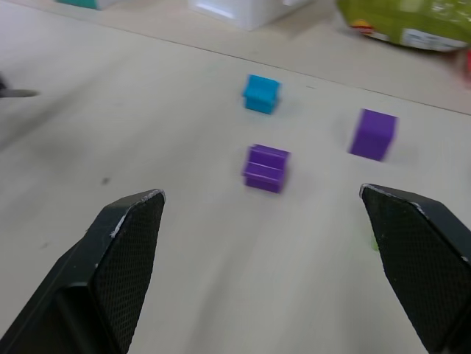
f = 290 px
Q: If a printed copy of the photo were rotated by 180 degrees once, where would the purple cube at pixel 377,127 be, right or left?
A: left
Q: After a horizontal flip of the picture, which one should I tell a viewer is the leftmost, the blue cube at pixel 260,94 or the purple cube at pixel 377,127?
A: the purple cube
